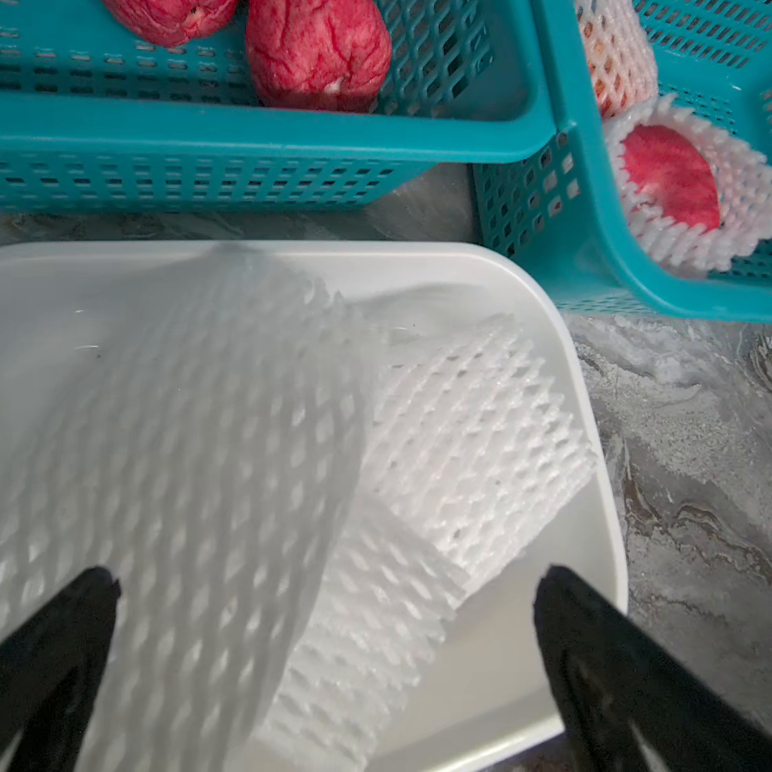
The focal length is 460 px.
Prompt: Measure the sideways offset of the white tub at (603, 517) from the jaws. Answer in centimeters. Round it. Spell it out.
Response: Ten centimetres to the right.

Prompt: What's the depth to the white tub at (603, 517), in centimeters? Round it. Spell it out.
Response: Eighteen centimetres.

